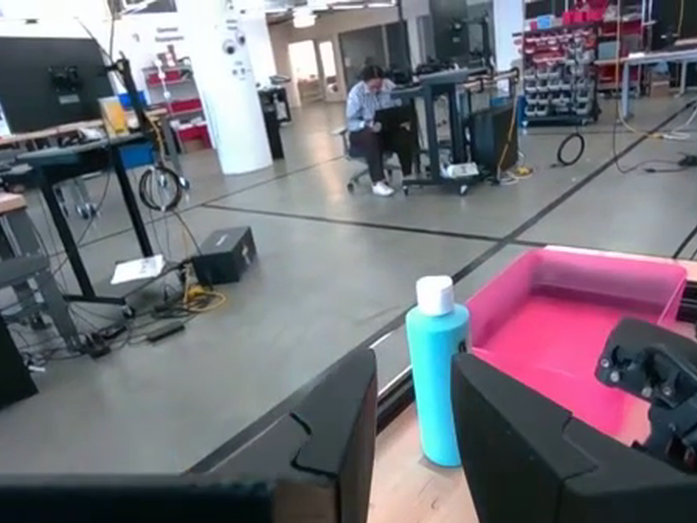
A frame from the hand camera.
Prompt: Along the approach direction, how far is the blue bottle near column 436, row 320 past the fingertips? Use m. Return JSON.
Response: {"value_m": 0.251}

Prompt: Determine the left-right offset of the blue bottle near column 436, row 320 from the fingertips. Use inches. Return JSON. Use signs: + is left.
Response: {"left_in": -1.6}

